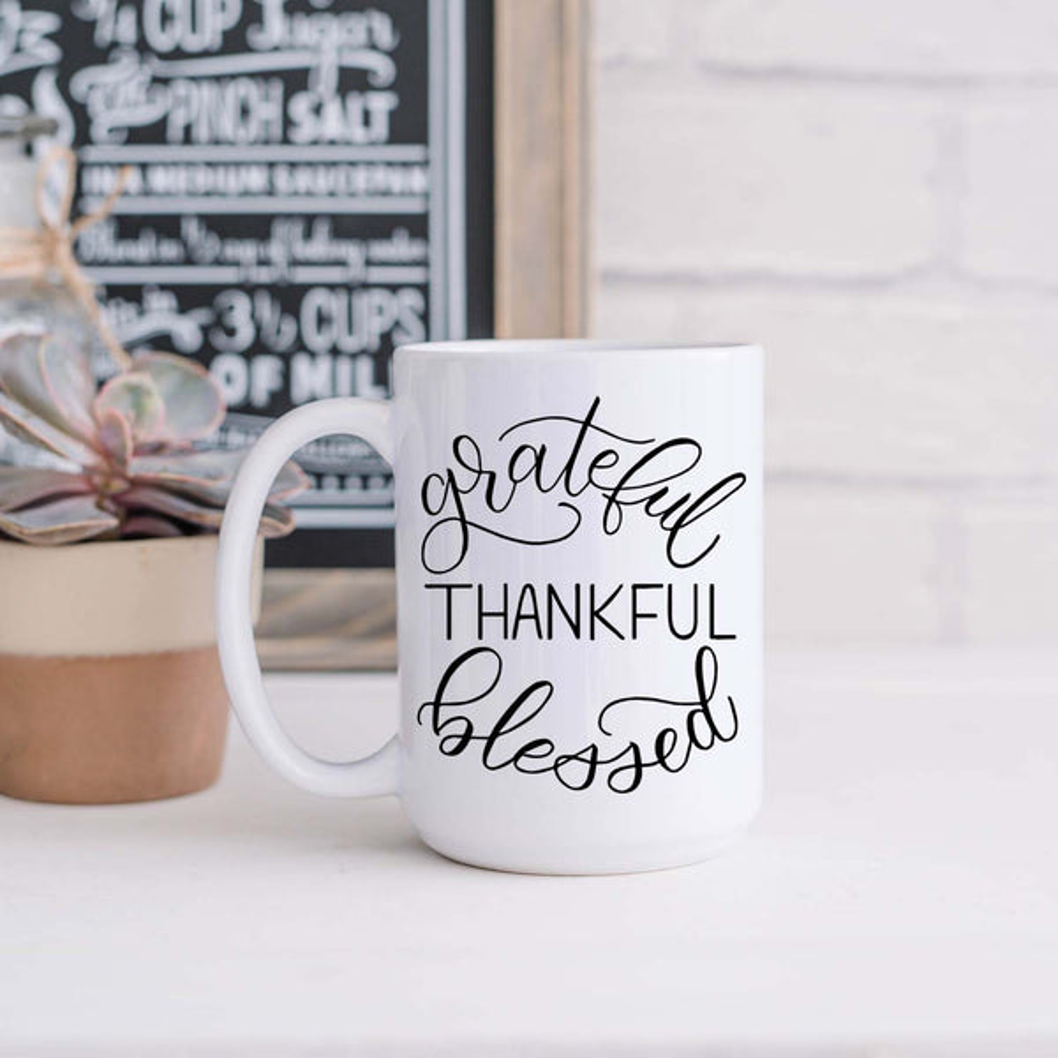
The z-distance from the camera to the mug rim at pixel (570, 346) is 59 cm.
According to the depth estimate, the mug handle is 56 cm from the camera.
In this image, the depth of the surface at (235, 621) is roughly 56 cm.
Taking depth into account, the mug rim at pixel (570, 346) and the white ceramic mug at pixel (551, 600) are 8 cm apart.
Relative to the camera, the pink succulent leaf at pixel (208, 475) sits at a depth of 61 cm.
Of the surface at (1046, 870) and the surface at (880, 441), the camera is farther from the surface at (880, 441).
